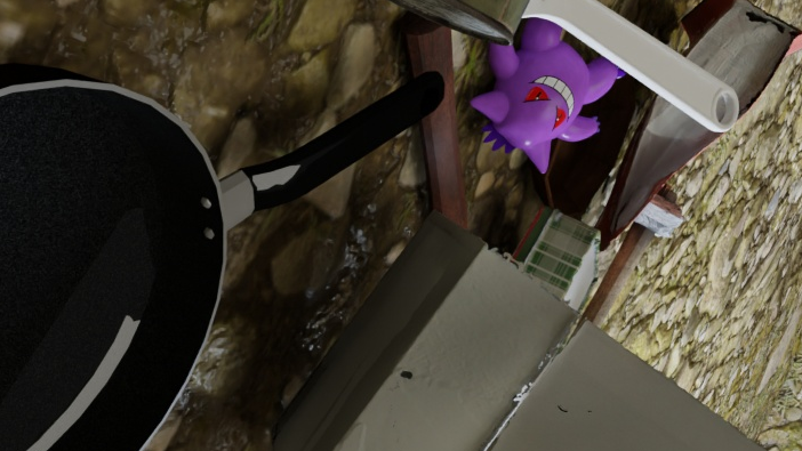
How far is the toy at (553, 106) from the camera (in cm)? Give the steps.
Endpoints: (561, 27), (496, 149)
True span ≈ 8.8 cm
Apparent span = √((561 - 496)² + (149 - 27)²) = 138 px
Focal length ≈ 1050 px
Depth = focal length · true span / apparent span = 1050 · 8.8 / 138 = 67.0 cm
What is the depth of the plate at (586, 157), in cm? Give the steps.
Endpoints: (632, 79), (548, 207)
True span ≈ 11.6 cm
Apparent span = √((632 - 548)² + (207 - 79)²) = 153 px
Depth = focal length · true span / apparent span = 1050 · 11.6 / 153 = 79.6 cm
